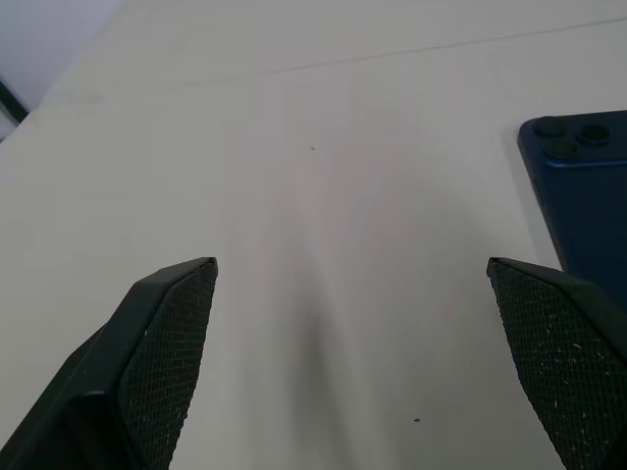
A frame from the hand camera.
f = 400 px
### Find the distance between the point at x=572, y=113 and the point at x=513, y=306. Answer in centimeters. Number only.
18.1

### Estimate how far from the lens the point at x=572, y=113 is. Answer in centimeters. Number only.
21.7

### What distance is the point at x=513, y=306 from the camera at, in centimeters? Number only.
8.9

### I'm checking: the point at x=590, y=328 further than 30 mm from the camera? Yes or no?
yes

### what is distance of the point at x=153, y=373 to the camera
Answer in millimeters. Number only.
65

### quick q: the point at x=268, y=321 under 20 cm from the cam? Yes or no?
yes

